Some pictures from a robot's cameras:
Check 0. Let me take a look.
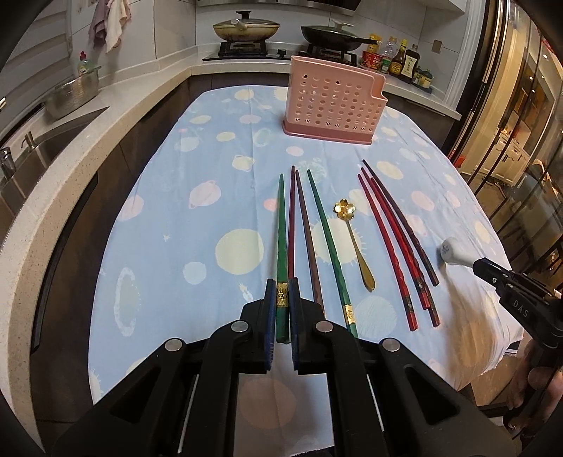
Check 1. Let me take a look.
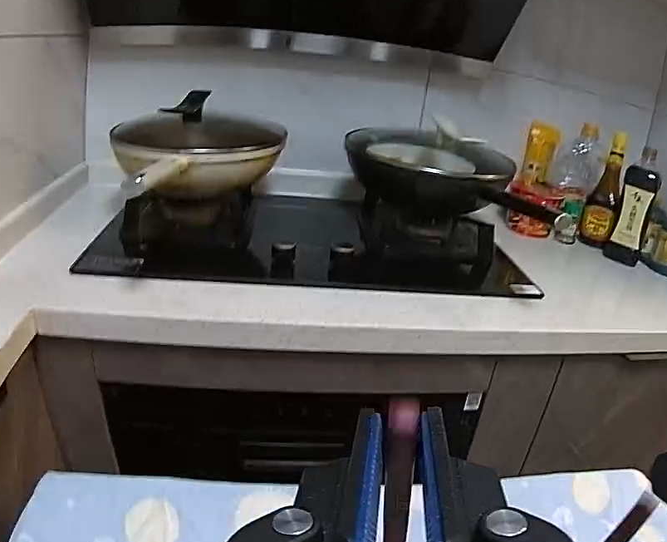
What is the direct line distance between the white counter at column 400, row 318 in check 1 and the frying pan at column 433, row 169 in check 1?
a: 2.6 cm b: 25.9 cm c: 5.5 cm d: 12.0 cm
b
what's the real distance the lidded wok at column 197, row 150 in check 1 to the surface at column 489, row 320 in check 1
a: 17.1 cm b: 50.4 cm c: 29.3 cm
b
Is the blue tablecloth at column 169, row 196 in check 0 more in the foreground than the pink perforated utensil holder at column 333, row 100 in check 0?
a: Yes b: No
a
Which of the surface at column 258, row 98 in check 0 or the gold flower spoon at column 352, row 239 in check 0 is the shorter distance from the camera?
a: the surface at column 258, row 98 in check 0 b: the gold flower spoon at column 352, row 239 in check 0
b
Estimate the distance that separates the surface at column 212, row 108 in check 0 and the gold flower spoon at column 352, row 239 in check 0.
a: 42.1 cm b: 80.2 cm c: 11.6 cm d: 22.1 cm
a
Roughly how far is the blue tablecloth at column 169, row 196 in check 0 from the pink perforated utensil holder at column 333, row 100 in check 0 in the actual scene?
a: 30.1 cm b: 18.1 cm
a
